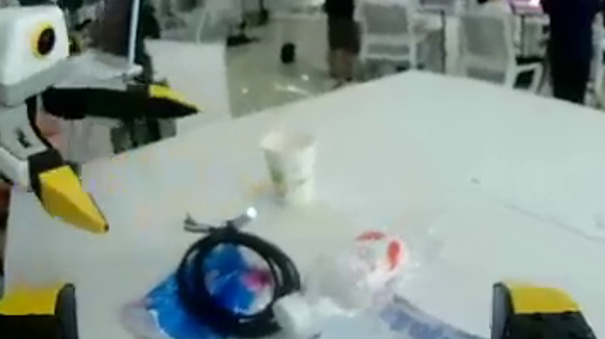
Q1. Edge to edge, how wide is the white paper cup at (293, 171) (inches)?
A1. approx. 2.1in

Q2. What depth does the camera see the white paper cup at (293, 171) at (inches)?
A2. approx. 16.9in

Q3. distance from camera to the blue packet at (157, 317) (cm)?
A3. approx. 24.2cm

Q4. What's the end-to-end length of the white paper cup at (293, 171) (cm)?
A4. approx. 9.3cm

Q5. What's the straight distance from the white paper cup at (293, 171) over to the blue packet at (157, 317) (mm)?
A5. approx. 239mm

